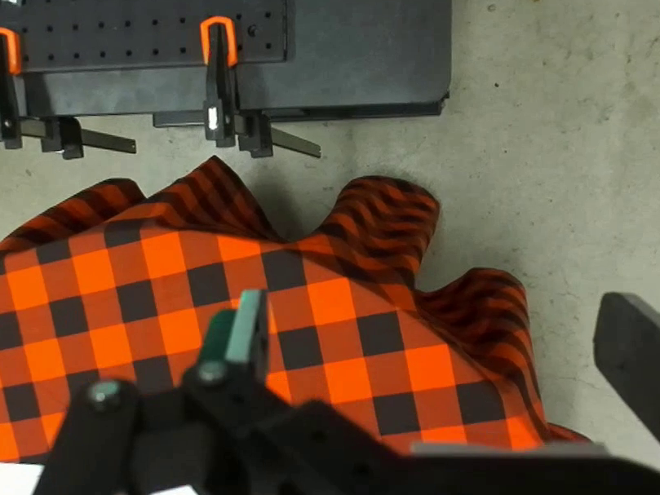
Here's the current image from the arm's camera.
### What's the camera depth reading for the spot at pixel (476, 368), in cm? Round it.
57

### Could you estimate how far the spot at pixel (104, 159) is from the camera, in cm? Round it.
140

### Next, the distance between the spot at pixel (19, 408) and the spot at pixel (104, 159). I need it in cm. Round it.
85

